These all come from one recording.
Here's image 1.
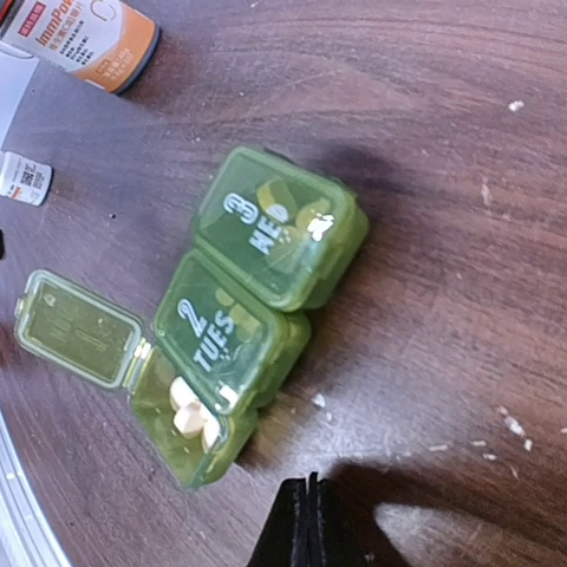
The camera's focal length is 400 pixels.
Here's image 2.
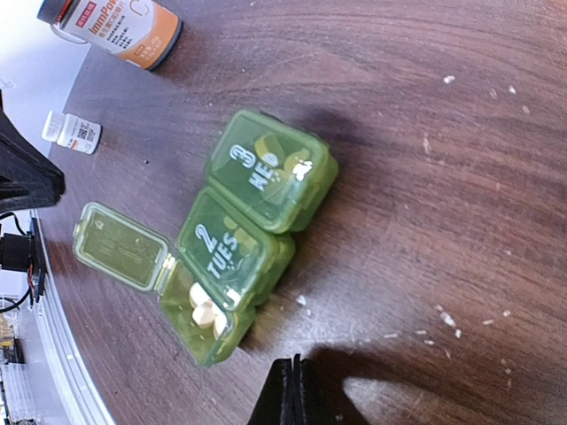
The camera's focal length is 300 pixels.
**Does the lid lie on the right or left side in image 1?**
left

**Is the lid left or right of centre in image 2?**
left

